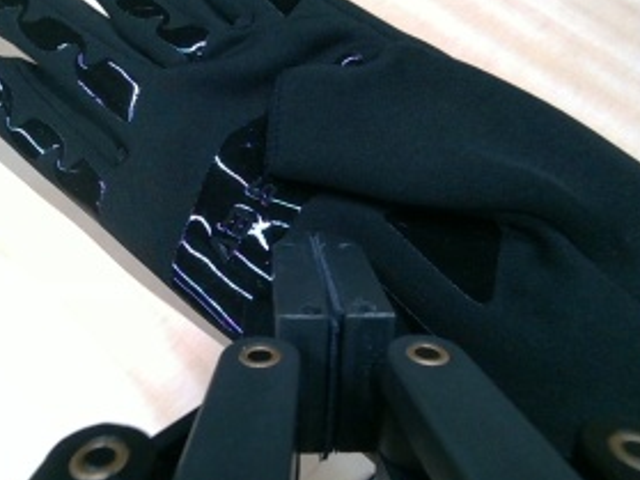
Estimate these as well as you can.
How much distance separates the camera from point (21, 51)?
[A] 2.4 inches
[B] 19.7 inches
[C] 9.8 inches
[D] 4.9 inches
D

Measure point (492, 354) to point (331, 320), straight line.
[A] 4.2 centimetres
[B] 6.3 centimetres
A

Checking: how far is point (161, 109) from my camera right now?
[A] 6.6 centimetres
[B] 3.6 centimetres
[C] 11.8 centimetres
C

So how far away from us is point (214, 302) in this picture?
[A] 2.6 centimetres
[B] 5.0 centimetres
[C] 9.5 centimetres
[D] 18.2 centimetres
C

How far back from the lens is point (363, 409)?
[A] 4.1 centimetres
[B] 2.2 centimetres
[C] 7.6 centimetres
C

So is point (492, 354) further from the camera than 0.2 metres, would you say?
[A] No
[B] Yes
A

